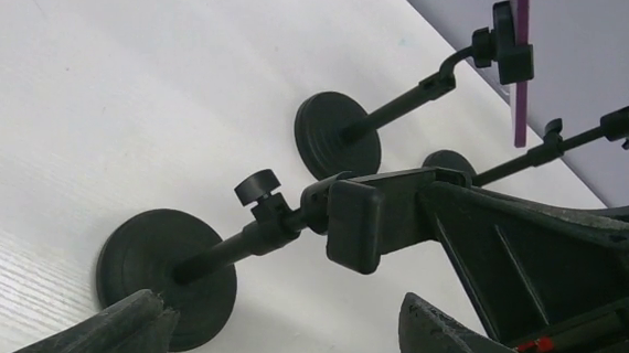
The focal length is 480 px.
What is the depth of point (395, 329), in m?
0.52
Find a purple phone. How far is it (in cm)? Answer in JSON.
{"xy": [518, 108], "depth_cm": 35.6}
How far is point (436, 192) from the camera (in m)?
0.22
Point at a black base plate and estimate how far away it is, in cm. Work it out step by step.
Pixel: (163, 236)
Edges: (109, 237), (229, 313)
Span in the image = √((229 − 109)² + (313 − 237)²) = 142 px
True span ≈ 11.0 cm
Depth = focal length × true span / span in the image = 480 × 11.0 / 142 = 37.2 cm
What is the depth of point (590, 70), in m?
0.69
